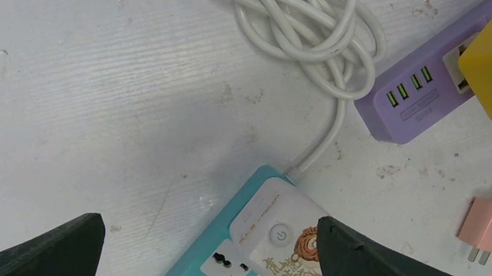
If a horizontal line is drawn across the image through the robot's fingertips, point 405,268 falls below it.
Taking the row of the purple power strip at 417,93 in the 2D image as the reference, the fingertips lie below it.
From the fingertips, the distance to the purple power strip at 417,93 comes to 21.4 centimetres.
